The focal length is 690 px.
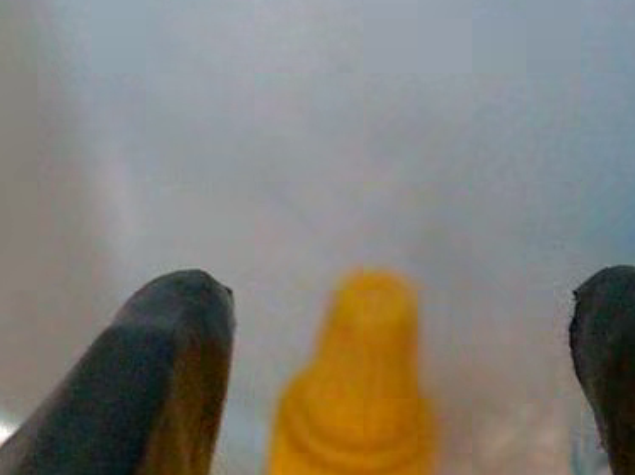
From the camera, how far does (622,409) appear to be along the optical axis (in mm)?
75

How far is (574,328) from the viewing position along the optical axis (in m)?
0.101

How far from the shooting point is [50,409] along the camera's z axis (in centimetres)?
6.7

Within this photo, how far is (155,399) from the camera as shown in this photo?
6.7cm

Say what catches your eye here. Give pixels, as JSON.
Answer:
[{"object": "yellow-capped bottle", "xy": [343, 440]}]

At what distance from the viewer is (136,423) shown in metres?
0.065

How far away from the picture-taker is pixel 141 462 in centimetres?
6.3

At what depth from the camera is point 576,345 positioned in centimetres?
9.8
